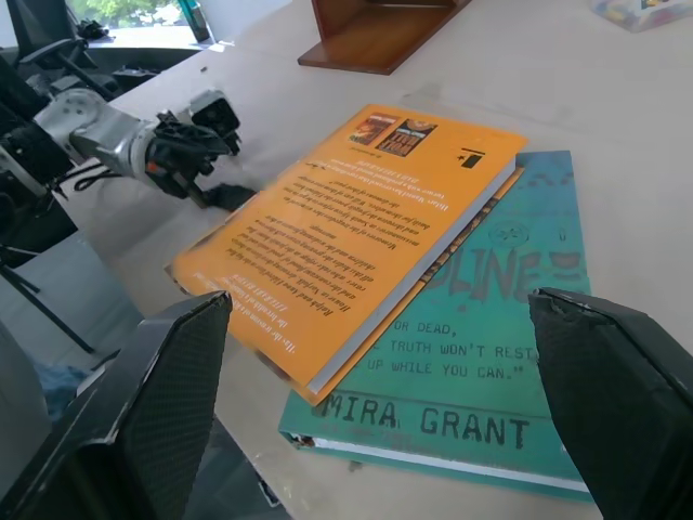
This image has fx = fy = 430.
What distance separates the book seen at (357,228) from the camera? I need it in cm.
29
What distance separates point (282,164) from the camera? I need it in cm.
45
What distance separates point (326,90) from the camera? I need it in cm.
53
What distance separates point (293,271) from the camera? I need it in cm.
27
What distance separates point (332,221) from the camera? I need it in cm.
30
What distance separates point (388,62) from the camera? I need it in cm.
52
